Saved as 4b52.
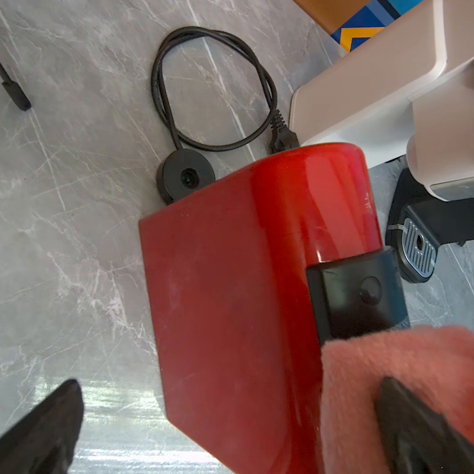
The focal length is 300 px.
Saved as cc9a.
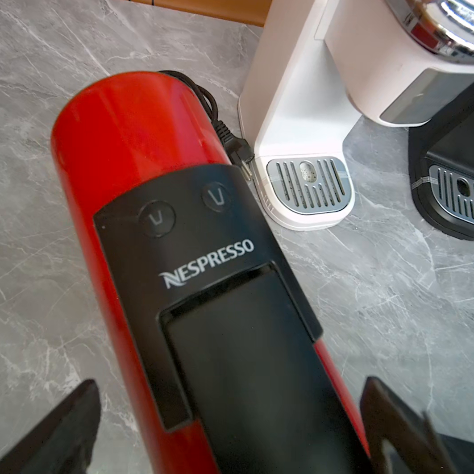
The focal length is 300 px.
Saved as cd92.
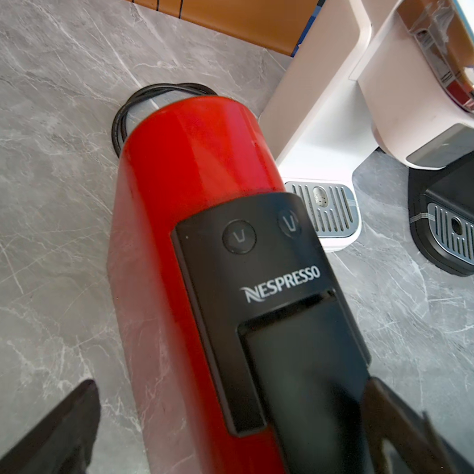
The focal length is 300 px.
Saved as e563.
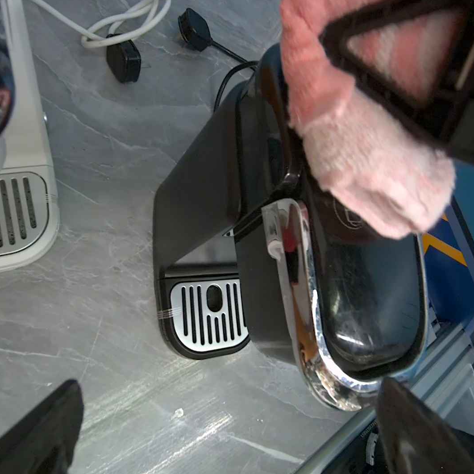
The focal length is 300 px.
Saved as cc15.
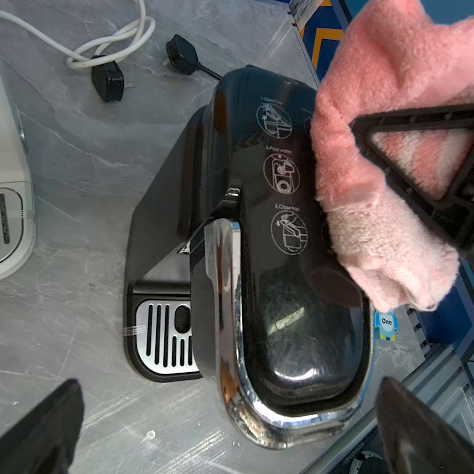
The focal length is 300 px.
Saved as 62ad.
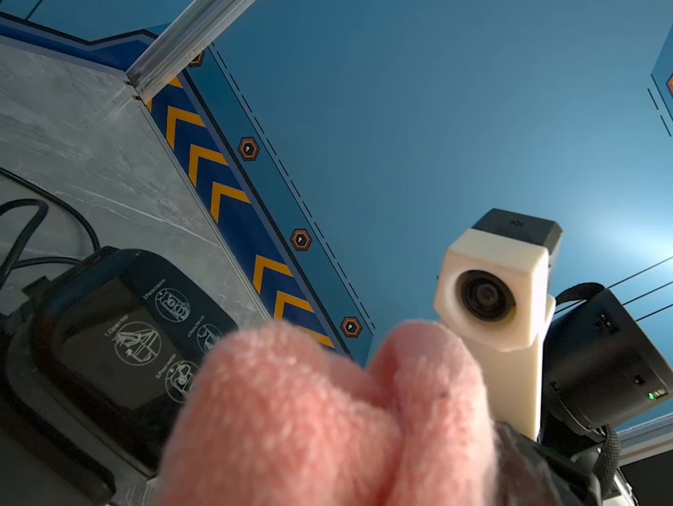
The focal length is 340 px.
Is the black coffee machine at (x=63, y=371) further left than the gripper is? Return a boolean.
true
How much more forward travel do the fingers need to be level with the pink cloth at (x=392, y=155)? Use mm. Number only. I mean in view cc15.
100
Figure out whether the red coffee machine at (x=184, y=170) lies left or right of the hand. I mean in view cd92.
left
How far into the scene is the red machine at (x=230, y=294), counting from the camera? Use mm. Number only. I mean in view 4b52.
184
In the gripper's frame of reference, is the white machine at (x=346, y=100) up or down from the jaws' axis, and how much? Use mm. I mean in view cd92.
59 up
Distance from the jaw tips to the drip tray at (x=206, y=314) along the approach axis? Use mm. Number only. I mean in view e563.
194
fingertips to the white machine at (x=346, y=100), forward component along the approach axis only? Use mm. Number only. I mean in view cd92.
237
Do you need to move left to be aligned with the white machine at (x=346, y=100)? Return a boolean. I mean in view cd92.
false
